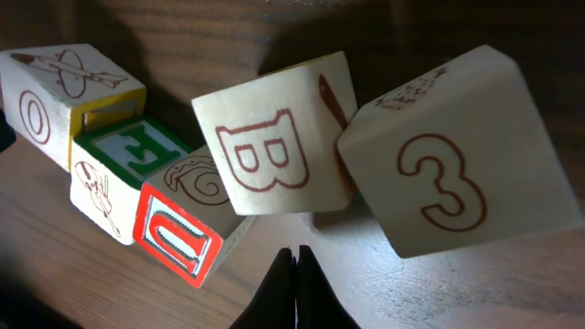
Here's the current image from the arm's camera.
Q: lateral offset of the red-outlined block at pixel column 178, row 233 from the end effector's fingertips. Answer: About 1.2 inches to the left, I think.
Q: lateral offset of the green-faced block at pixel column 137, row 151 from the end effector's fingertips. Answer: About 2.0 inches to the left, I think.
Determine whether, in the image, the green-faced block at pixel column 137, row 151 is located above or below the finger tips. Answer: The green-faced block at pixel column 137, row 151 appears above the finger tips in the image.
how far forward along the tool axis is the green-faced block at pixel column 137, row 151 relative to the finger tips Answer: Something like 0.7 inches.
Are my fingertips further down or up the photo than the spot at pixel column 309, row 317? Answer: In the photo, the fingertips appear further up.
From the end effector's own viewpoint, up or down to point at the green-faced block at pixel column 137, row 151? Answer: Up, in its own frame.
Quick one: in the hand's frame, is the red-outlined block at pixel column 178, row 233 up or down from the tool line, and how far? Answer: Offset is 0.7 inches up.
